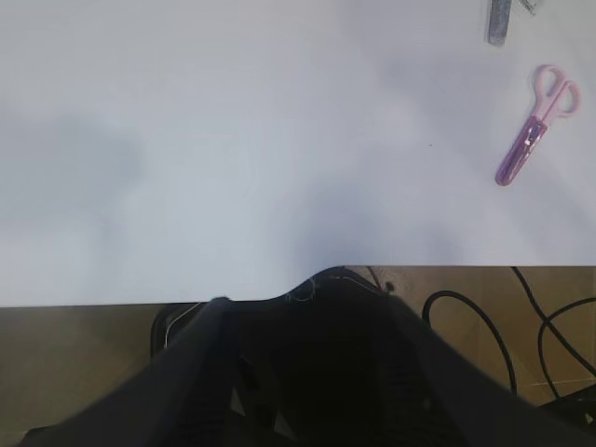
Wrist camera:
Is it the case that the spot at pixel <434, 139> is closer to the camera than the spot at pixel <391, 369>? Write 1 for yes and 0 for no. 0
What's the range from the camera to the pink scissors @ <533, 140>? Seen from the camera, the pink scissors @ <533, 140> lie at a depth of 16.1 inches.
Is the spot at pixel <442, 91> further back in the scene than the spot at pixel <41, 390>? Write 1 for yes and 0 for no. 0
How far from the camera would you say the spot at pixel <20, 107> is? The spot at pixel <20, 107> lies at roughly 11.5 inches from the camera.
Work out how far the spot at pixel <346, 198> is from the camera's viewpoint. From the lens, the spot at pixel <346, 198> is about 14.2 inches away.
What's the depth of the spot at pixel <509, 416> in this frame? The camera depth at the spot at pixel <509, 416> is 2.7 inches.
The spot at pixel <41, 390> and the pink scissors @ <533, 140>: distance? distance from the spot at pixel <41, 390> to the pink scissors @ <533, 140> is roughly 44.4 inches
